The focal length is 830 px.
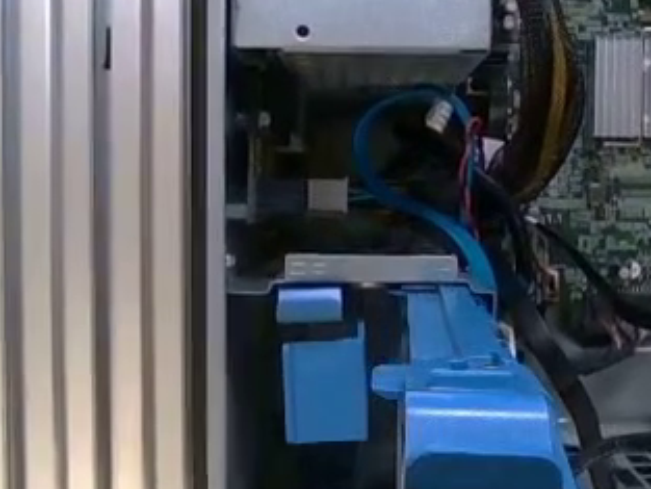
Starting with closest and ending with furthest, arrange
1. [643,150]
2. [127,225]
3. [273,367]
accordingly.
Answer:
[273,367] < [643,150] < [127,225]

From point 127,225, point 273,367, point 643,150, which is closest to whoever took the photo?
point 273,367

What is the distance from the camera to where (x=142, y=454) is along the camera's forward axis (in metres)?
0.380

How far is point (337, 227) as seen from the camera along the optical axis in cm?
25.8

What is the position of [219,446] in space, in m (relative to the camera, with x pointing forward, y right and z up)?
(0.202, -0.025, -0.049)

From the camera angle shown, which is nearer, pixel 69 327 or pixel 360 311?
pixel 360 311

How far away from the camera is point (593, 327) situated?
0.340 meters

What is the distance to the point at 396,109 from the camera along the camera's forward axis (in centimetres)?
27.2

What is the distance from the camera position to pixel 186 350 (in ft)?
1.235

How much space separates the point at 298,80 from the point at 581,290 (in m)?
0.165

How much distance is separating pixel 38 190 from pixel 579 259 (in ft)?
0.777

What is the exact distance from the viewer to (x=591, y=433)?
253mm

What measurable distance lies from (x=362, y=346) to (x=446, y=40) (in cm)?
8.0

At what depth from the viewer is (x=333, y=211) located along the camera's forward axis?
0.263 m

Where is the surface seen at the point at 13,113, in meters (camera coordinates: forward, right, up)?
(0.371, -0.137, 0.058)

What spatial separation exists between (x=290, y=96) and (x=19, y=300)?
0.197m

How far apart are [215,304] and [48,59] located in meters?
0.217

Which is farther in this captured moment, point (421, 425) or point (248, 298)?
point (248, 298)

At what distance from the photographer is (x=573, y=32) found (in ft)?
1.092

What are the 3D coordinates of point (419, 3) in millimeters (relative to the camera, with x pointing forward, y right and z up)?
(195, 23, 58)

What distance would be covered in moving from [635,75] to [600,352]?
116 mm

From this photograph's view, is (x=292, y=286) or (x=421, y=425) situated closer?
(x=421, y=425)

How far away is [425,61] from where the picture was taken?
208 mm
